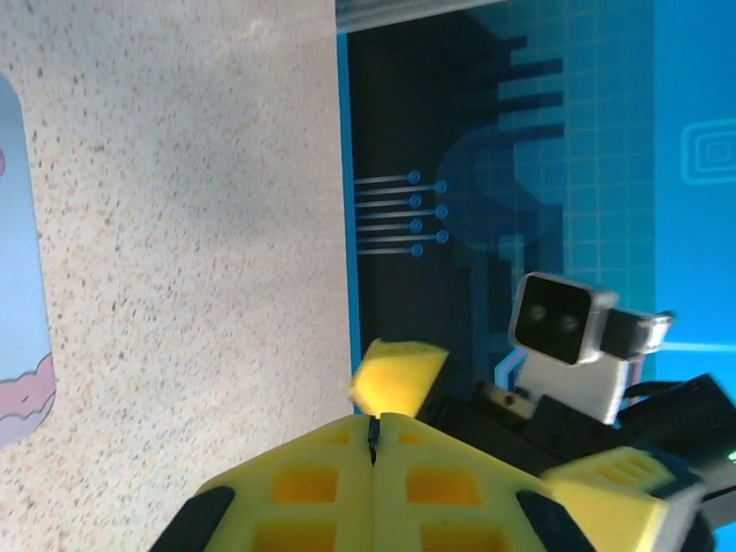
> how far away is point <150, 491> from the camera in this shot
About 300 millimetres
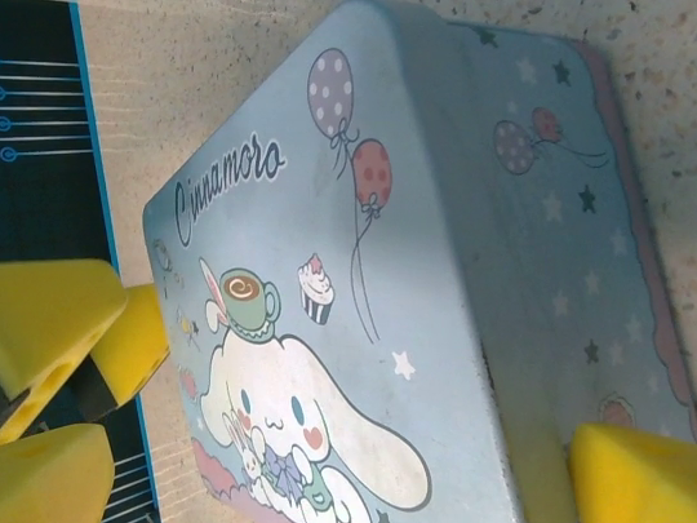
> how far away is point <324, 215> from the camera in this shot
About 105 millimetres
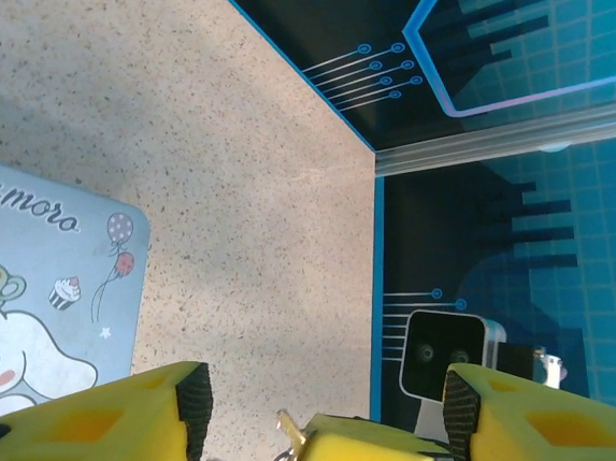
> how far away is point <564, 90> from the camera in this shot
About 595 millimetres
